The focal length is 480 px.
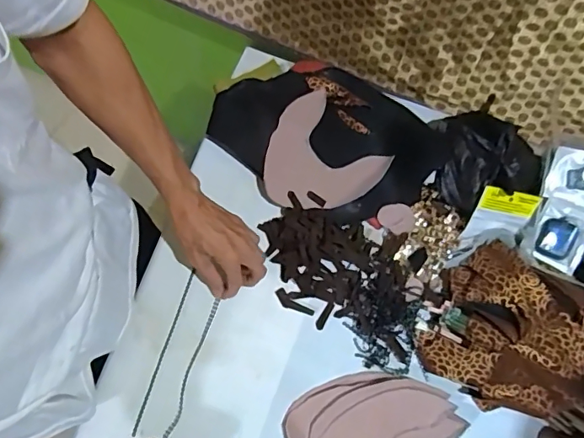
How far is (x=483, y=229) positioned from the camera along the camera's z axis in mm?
667

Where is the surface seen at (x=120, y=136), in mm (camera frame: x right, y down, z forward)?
(-176, -85, 480)

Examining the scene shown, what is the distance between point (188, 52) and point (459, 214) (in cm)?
68.9

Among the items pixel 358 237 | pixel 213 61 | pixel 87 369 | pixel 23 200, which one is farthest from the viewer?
pixel 213 61

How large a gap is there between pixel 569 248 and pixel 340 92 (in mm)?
373

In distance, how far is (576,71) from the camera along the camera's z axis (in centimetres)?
72.0

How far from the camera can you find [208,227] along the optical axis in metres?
0.574

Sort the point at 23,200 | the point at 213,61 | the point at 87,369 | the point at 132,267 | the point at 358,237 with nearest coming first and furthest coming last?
the point at 23,200 < the point at 87,369 < the point at 132,267 < the point at 358,237 < the point at 213,61

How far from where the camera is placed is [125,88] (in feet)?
1.472

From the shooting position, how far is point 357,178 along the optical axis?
0.704 m

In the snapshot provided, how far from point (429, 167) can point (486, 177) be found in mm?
71

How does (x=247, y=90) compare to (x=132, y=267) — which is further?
(x=247, y=90)

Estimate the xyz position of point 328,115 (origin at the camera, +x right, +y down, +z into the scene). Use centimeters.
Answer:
(5.1, -15.3, 73.4)

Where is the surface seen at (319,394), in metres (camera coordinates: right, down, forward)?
(0.034, 0.227, 0.631)

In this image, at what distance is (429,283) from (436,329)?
61 mm

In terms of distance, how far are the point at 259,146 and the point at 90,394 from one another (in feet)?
1.299

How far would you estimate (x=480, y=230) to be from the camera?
2.188ft

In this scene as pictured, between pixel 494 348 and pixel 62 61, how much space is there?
56.6 centimetres

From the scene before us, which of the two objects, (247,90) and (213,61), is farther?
(213,61)

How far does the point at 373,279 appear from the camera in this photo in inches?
26.94

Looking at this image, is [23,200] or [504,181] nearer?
[23,200]

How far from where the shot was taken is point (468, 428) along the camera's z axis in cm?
64.9

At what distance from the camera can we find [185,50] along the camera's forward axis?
106.0 centimetres
